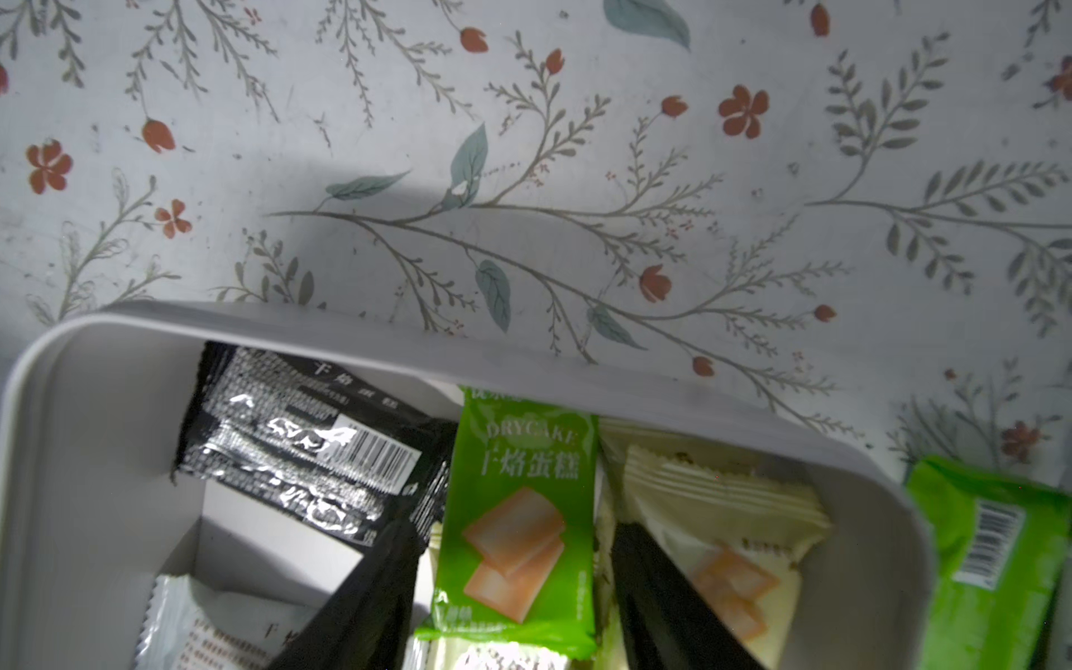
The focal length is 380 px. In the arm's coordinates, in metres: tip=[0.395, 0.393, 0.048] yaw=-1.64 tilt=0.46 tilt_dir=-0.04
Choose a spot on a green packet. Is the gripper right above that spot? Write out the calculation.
Green packet: pixel (517, 464)
Going straight down, the gripper lands at: (522, 521)
Gap right in the image ≈ -0.002 m
Gap up in the image ≈ 0.014 m
Image right, in the arm's axes = (cos(yaw), sin(yaw)) = (cos(-1.64), sin(-1.64)) = (-0.069, -0.998)
Image up, in the arm's axes = (-sin(yaw), cos(yaw)) = (0.998, -0.069)
Move = gap right × image right + gap up × image up = -0.002 × (-0.069, -0.998) + 0.014 × (0.998, -0.069) = (0.014, 0.001) m
New position = tip + move = (0.395, 0.393) + (0.014, 0.001) = (0.409, 0.394) m
Distance to move = √(0.014² + 0.001²) = 0.014 m
Lined up (within 0.02 m)? 0.014 < 0.02, so yes
